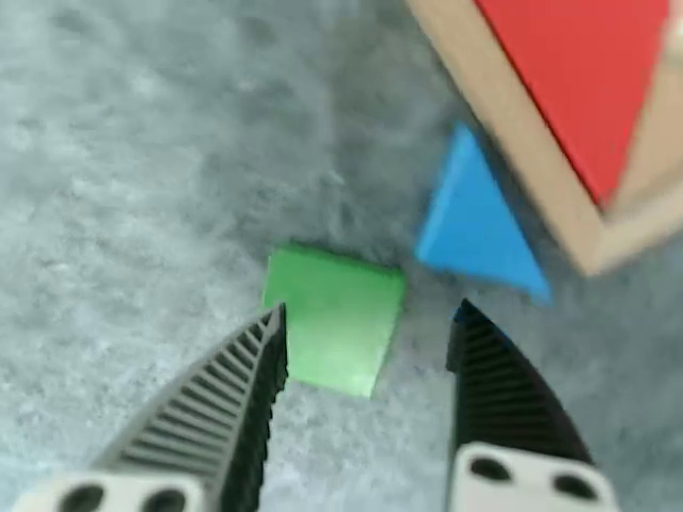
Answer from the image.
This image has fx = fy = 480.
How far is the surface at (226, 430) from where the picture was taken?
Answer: I'd estimate 85 mm.
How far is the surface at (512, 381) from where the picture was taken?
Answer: I'd estimate 95 mm.
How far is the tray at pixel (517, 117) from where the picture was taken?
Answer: I'd estimate 106 mm.
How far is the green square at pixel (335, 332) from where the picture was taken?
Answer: I'd estimate 128 mm.
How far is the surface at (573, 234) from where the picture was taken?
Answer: I'd estimate 117 mm.
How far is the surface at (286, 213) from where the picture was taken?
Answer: I'd estimate 123 mm.
